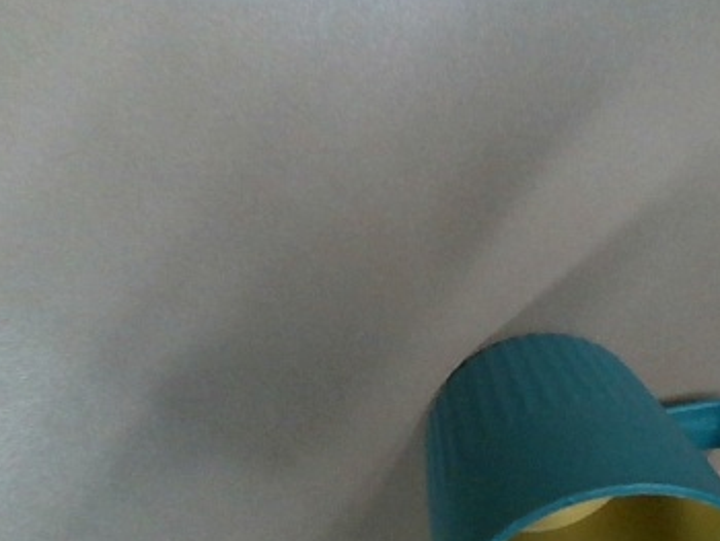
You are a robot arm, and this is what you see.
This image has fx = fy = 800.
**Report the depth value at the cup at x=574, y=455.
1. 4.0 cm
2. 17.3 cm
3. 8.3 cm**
2.

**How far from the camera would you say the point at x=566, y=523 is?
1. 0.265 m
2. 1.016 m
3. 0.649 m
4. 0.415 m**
1.

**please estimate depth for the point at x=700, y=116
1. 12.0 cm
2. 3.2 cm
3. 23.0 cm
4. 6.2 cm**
3.

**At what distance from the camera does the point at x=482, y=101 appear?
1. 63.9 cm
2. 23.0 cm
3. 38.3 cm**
2.

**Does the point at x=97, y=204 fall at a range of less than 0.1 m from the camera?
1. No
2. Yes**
1.

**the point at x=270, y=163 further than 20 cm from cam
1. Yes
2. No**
1.

